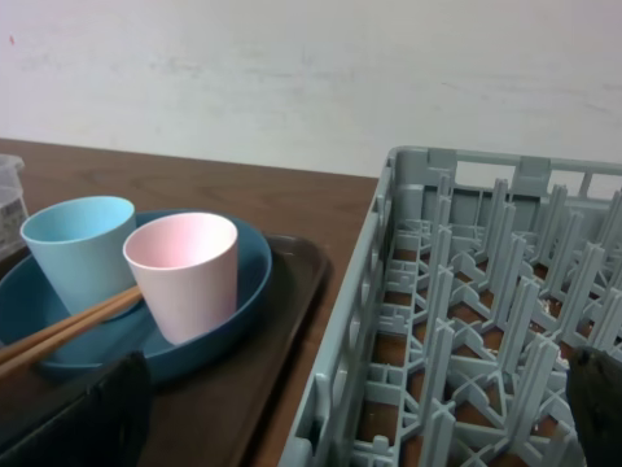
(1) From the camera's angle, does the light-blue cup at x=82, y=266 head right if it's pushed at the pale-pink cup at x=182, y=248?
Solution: yes
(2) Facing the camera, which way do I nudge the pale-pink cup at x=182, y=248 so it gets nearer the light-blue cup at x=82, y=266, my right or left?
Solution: right
